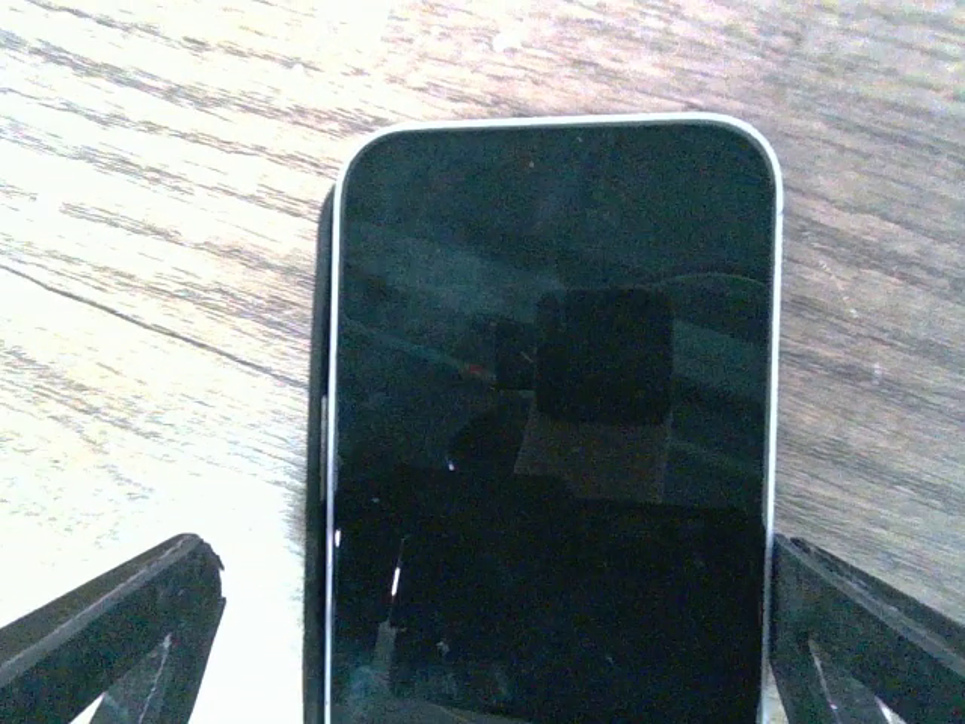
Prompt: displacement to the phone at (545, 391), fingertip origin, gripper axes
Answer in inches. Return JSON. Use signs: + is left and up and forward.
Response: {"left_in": -0.3, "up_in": 1.0, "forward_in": 0.5}

